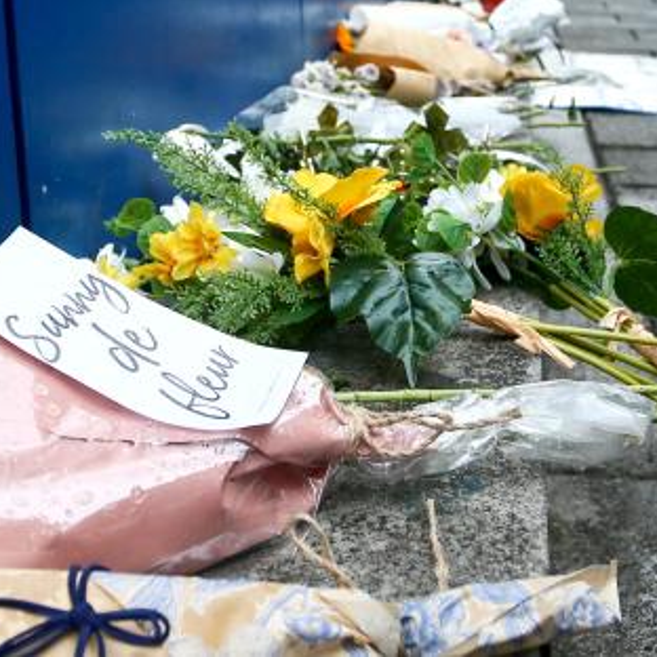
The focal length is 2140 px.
Is the cellophane flower wrap at pixel (x=135, y=472) or the brown paper wrap at pixel (x=426, y=55) the nearer one?
the cellophane flower wrap

Checking: how far is the flower bouquet at pixel (x=426, y=257) from my camera right now?
1.212 m

